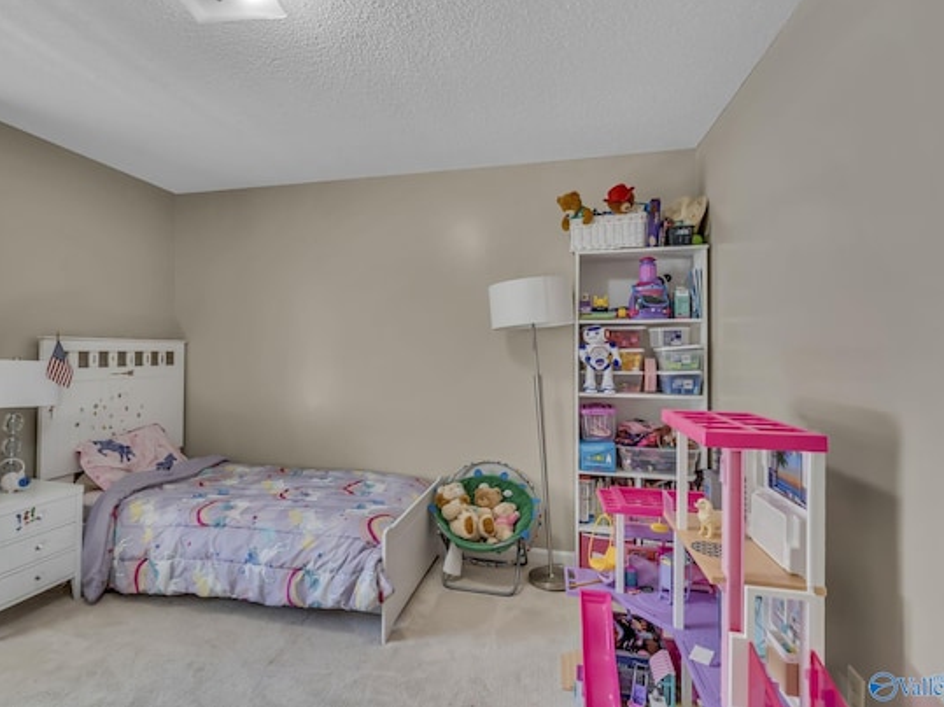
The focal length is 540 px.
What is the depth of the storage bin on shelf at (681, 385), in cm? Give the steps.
Opposite edges: (659, 383), (703, 383)
Physical size ≈ 23.1 cm
Apparent size = 703 - 659 = 44 px
Distance from the camera = focal length * physical size / apparent size = 540 * 23.1 / 44 = 283.5 cm
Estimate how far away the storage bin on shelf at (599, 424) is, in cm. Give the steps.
Opposite edges: (597, 402), (597, 441)
Physical size ≈ 21.4 cm
Apparent size = 441 - 402 = 39 px
Distance from the camera = focal length * physical size / apparent size = 540 * 21.4 / 39 = 296.3 cm
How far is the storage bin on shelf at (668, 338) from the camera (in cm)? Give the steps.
Opposite edges: (649, 339), (689, 334)
Physical size ≈ 22.3 cm
Apparent size = sqrt((689 - 649)^2 + (339 - 334)^2) = 40 px
Distance from the camera = focal length * physical size / apparent size = 540 * 22.3 / 40 = 301.1 cm
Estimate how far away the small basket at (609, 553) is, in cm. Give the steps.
Opposite edges: (602, 513), (602, 574)
Physical size ≈ 23.6 cm
Apparent size = 574 - 513 = 61 px
Distance from the camera = focal length * physical size / apparent size = 540 * 23.6 / 61 = 208.9 cm
